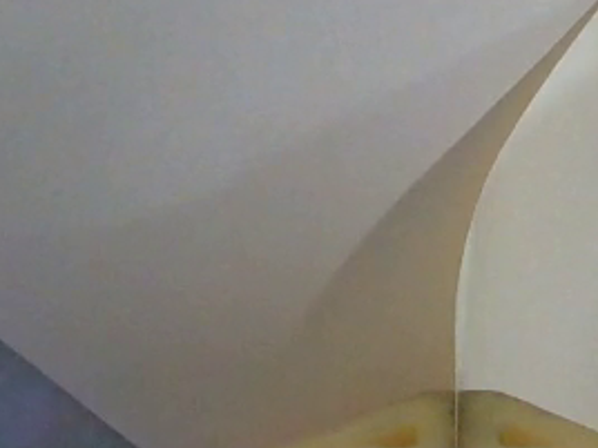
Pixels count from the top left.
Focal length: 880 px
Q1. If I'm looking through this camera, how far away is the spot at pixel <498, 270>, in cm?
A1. 9.8 centimetres

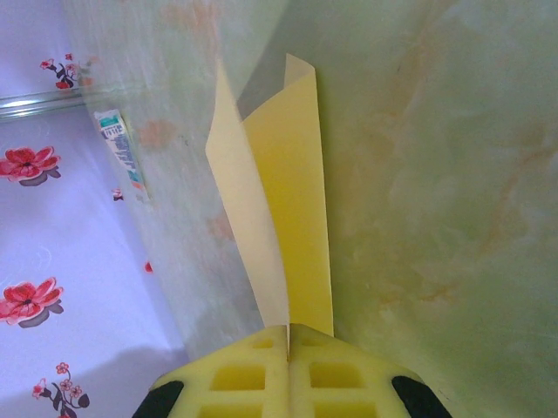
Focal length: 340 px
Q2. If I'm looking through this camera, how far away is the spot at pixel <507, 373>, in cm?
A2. 7.7 centimetres

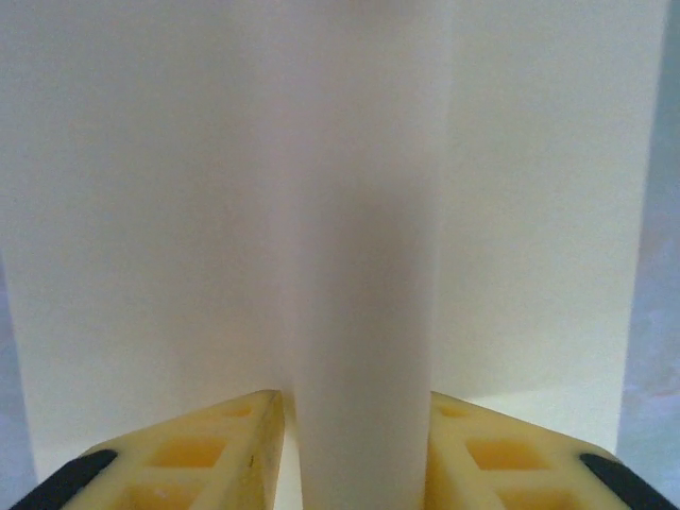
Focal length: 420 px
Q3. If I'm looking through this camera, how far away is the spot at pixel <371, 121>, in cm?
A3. 7.5 centimetres

